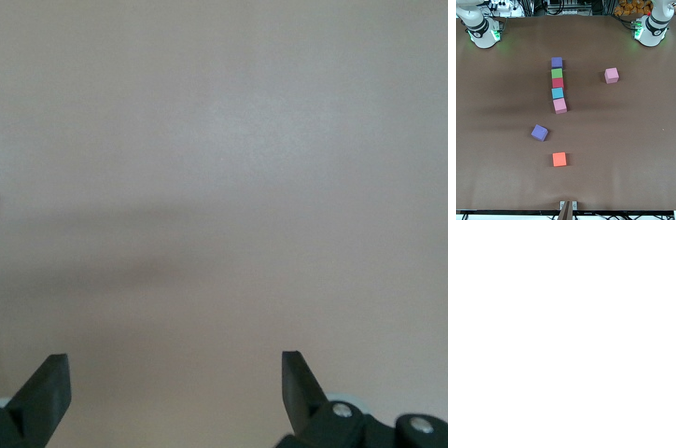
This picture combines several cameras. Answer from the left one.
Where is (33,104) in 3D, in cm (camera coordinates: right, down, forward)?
(-30.2, -19.1, 55.3)

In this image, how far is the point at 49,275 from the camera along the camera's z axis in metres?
0.597

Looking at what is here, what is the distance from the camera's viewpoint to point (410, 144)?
0.604 m

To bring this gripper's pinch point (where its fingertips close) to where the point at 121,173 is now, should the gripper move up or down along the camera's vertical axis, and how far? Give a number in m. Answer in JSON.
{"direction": "up", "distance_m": 0.143}

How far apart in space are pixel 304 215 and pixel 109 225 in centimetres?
32.5

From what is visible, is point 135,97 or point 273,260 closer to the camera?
point 135,97

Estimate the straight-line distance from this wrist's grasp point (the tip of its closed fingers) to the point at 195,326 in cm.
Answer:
48.3

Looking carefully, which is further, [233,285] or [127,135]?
[233,285]

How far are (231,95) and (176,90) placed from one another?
8.6 centimetres

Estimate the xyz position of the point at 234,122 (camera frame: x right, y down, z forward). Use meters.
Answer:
(0.016, -0.162, 0.580)

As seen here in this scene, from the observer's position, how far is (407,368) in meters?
0.668

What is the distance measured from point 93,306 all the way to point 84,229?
135 millimetres

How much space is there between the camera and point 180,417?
0.656 m

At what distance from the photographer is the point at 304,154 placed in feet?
1.955

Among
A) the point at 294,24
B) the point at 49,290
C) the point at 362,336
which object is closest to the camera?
the point at 294,24

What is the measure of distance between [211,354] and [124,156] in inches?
14.70

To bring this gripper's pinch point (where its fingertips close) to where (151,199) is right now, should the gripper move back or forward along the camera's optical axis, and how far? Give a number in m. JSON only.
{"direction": "forward", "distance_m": 0.427}

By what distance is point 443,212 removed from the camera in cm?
62.6

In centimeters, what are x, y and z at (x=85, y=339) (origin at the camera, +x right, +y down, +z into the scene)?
(-24.5, 20.5, 62.0)

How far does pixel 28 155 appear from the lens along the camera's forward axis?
56.4 cm

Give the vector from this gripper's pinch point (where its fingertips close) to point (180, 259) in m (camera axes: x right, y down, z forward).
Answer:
(-0.053, -0.001, 0.446)

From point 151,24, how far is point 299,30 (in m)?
0.228

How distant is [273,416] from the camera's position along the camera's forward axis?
66.7 cm

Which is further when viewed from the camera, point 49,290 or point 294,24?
point 49,290

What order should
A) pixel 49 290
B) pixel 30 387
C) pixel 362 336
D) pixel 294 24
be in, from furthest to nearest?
pixel 362 336 > pixel 49 290 > pixel 294 24 > pixel 30 387

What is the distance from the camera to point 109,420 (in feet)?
2.124

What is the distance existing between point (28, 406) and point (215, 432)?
2.125 feet
